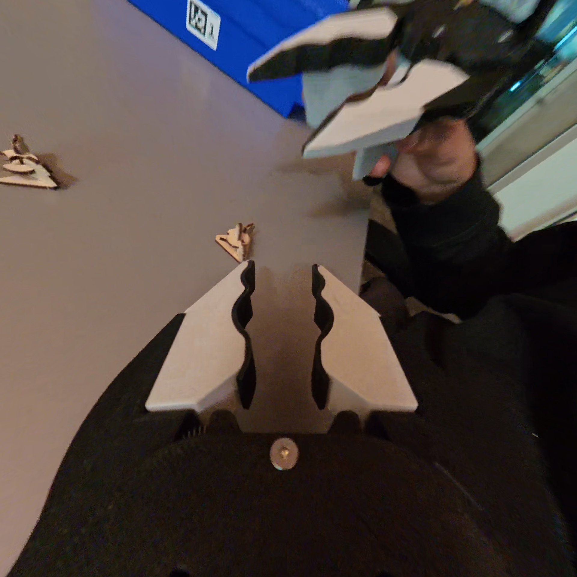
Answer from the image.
Point (301, 372): more than 9.7 inches from the lens or not? Return JSON. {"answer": false}
What is the depth value of point (322, 408) in inches? Return JSON. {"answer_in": 6.1}
From this vantage point, how far off is point (507, 513) in inches? Return JSON. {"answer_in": 1.8}
